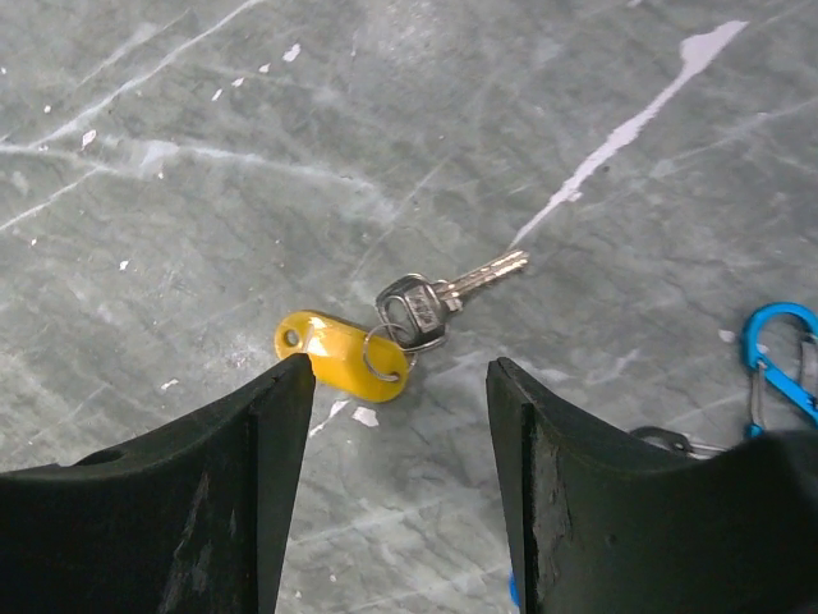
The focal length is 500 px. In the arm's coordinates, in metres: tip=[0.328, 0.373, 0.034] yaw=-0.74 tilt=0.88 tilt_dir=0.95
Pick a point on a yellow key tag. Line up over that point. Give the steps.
Yellow key tag: at (334, 342)
Where the gripper would land: (418, 352)
Gap right in the image ≈ -0.028 m
Gap up in the image ≈ 0.003 m
Image right, in the arm's axes = (cos(yaw), sin(yaw)) = (cos(-0.74), sin(-0.74)) = (0.738, -0.674)
Image up, in the arm's axes = (-sin(yaw), cos(yaw)) = (0.674, 0.738)
Move = gap right × image right + gap up × image up = -0.028 × (0.738, -0.674) + 0.003 × (0.674, 0.738) = (-0.019, 0.021) m
Goal = tip + move = (0.328, 0.373) + (-0.019, 0.021) = (0.309, 0.394) m
Length of the move = √((-0.019)² + 0.021²) = 0.028 m
Lined up to begin with (within 0.02 m)? 0.028 ≥ 0.02, so no
